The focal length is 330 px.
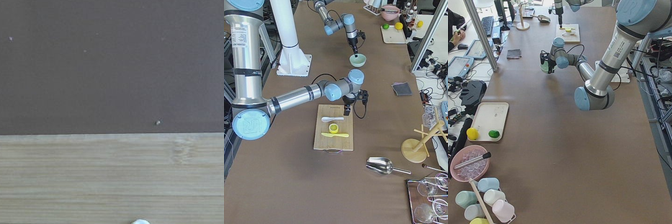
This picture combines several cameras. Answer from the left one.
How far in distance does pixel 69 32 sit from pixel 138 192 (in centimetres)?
12.6

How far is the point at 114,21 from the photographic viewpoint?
0.24 metres

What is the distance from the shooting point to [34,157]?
0.771 ft

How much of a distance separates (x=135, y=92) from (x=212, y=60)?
5.9 centimetres

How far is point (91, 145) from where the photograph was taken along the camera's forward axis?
0.23 meters

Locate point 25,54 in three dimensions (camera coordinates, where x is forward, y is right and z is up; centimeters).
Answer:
(24.5, -6.4, 4.3)

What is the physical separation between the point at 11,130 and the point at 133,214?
0.360ft

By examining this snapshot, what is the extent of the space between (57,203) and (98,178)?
35 mm

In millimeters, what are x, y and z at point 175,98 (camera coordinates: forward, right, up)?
(244, 46, 10)

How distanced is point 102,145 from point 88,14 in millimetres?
95

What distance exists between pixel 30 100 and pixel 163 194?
0.12 m

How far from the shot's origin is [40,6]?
24.1cm

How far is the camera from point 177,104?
24.5 centimetres

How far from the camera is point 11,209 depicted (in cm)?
23.9

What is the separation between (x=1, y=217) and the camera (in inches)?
9.46

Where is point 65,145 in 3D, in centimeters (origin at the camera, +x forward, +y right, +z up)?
(23.4, -3.3, -2.3)

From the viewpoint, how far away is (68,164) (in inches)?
9.24

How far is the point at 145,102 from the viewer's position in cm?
24.5
